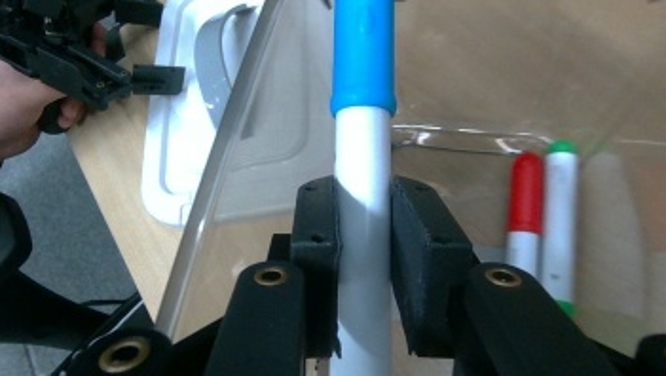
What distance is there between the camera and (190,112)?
327mm

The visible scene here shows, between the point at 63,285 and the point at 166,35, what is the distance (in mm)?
1014

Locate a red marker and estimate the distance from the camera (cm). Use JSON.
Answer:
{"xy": [524, 211], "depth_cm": 22.1}

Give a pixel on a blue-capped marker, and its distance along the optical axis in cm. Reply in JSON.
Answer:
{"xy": [361, 158], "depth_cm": 10.3}

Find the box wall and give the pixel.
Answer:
[234, 158]

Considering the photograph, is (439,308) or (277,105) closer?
(439,308)

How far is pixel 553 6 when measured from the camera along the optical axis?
0.281m

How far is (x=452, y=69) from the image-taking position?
28.5 cm

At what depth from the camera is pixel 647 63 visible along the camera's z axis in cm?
25.1

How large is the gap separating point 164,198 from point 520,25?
0.279 meters

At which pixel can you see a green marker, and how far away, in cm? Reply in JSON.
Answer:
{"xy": [560, 215], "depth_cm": 21.9}

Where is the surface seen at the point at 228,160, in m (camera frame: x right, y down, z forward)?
(-0.039, -0.010, 0.153)

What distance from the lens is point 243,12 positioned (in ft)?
1.102

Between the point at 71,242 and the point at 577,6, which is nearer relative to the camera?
the point at 577,6

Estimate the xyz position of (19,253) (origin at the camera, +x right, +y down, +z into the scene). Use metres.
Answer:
(-0.264, 0.055, 0.338)

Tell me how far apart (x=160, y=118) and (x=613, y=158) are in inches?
12.45

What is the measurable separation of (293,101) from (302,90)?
0.44 inches

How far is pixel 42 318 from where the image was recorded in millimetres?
441

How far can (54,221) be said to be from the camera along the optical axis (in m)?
1.178

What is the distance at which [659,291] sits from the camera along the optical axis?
21.0 cm

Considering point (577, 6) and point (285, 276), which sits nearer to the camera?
point (285, 276)
